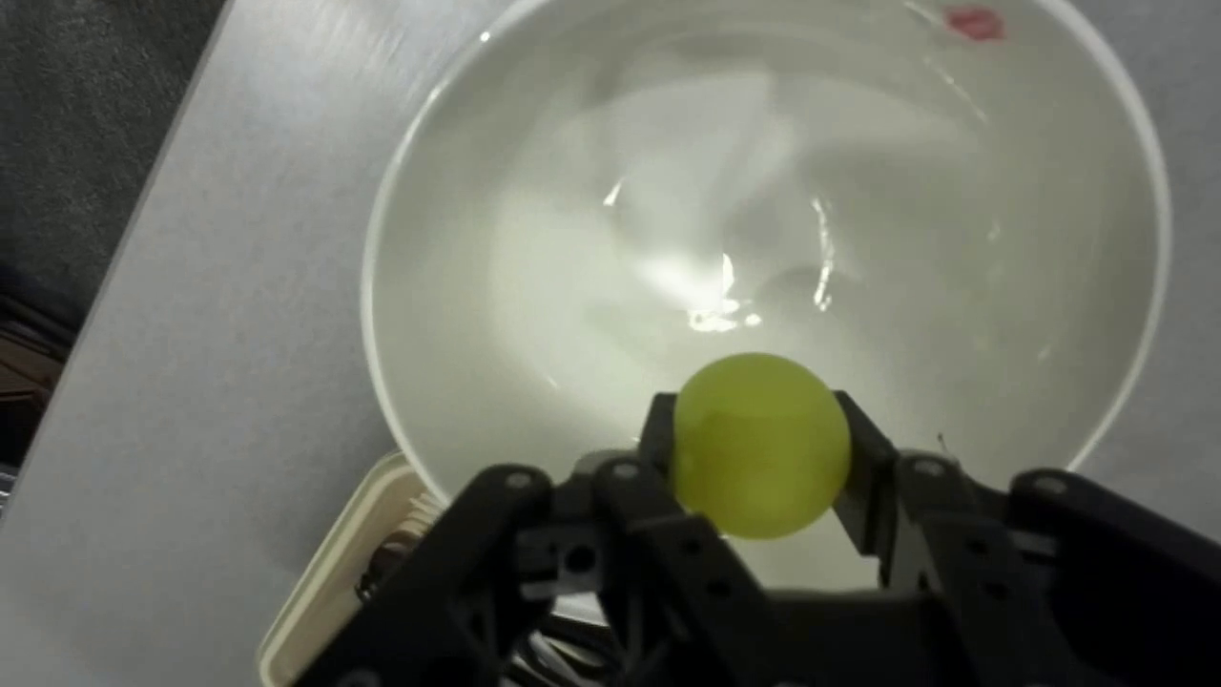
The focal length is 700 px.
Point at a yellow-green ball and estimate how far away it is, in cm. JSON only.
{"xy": [762, 468], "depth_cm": 14.4}
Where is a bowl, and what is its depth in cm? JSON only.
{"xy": [534, 276], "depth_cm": 20.9}
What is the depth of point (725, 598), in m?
0.087
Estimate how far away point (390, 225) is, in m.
0.148
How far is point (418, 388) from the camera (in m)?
0.176
